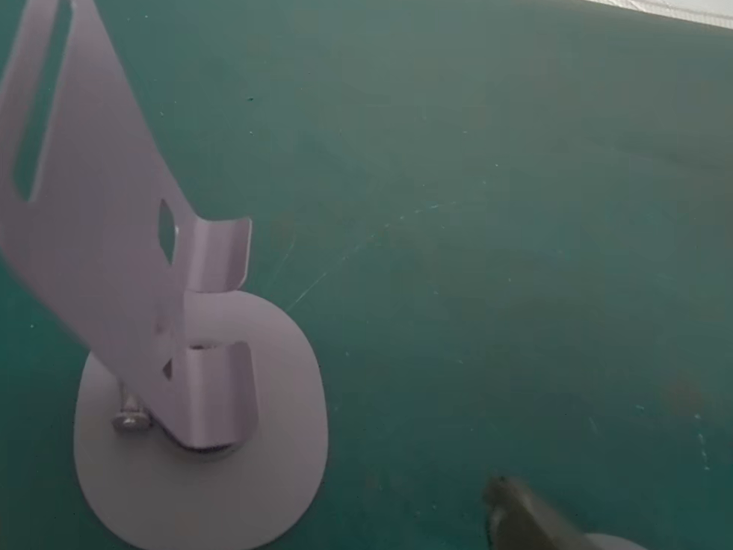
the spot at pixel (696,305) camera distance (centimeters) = 26.1
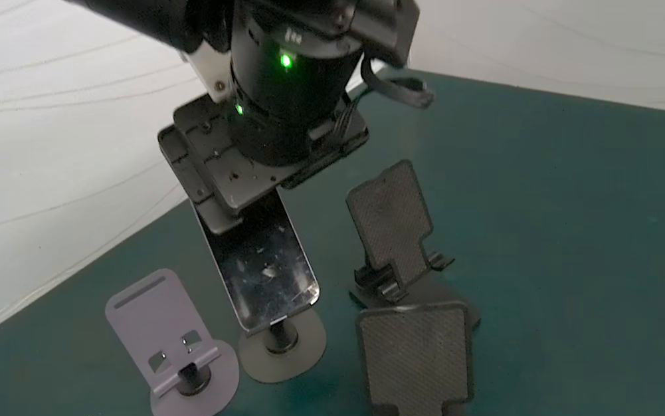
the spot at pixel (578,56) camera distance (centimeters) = 69.3
